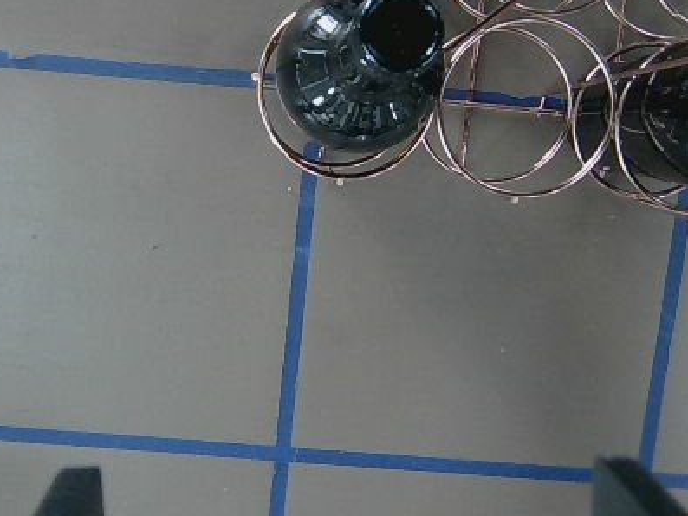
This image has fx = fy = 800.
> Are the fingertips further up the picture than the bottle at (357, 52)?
No
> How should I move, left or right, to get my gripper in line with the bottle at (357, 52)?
Right
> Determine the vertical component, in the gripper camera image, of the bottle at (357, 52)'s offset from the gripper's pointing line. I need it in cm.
9.1 cm up
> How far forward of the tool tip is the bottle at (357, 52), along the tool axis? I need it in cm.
9.8 cm
